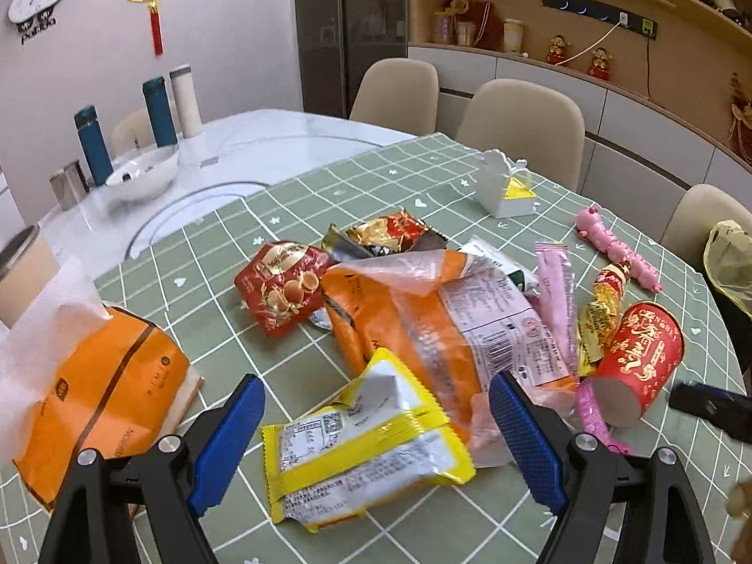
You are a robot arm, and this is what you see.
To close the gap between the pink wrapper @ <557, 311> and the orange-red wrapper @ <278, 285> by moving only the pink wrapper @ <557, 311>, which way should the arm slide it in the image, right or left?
left

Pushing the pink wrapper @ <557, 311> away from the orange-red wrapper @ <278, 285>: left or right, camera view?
right

